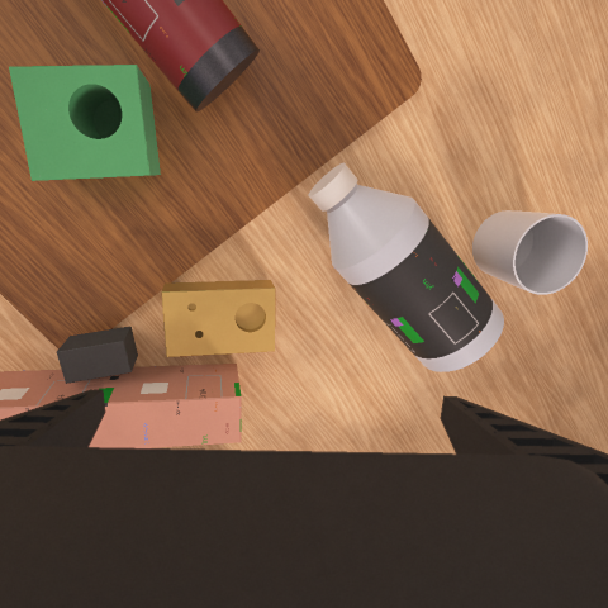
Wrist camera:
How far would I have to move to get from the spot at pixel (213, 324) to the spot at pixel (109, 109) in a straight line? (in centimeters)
15

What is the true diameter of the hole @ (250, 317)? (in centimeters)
2

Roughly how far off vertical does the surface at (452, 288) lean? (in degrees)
71

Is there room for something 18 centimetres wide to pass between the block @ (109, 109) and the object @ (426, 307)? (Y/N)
N

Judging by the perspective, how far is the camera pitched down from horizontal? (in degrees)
70

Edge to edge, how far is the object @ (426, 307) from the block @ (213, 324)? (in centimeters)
4

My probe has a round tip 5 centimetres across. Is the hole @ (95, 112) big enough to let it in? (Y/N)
N

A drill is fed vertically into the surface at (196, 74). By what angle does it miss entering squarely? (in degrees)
32

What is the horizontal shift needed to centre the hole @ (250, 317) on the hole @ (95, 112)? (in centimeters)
15

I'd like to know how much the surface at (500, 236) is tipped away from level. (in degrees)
88

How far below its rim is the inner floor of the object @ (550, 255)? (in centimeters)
5

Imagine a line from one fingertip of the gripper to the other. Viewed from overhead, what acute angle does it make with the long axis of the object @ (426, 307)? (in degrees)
46

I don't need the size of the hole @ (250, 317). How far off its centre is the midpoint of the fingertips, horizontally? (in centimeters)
3

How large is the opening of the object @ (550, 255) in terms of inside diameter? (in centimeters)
5

